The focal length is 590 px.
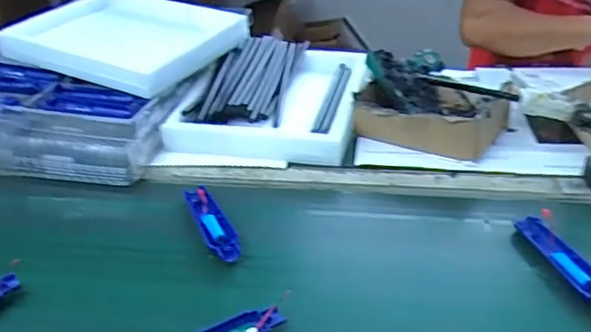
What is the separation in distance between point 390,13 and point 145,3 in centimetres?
143.1

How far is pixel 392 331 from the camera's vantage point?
0.602 m

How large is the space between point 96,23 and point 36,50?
6.28 inches

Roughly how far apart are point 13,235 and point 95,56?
15.36 inches

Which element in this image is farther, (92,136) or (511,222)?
(92,136)

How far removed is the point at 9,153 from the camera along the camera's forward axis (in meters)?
0.885

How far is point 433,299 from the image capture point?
2.164 feet

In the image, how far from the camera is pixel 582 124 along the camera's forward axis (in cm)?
87.6

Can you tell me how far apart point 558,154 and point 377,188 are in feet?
0.906

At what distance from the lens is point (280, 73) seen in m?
1.081

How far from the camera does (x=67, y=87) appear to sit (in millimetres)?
1006

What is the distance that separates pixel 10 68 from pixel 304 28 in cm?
148.8

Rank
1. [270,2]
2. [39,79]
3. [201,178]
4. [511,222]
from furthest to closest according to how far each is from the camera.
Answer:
[270,2] > [39,79] > [201,178] > [511,222]

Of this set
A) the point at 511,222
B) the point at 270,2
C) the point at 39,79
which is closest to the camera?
the point at 511,222

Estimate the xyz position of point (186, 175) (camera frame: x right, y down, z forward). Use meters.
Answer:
(-0.161, 0.014, 0.871)

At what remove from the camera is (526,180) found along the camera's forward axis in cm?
83.2

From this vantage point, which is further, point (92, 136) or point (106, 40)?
point (106, 40)

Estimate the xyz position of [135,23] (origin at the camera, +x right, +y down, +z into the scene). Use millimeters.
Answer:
(-312, -278, 1148)

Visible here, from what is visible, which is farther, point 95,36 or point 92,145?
point 95,36

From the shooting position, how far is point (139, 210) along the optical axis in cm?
90.3

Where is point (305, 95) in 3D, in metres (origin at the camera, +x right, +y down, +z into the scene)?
(0.018, -0.123, 1.022)

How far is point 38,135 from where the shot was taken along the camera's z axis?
0.914 metres

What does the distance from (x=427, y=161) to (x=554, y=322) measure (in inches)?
12.71
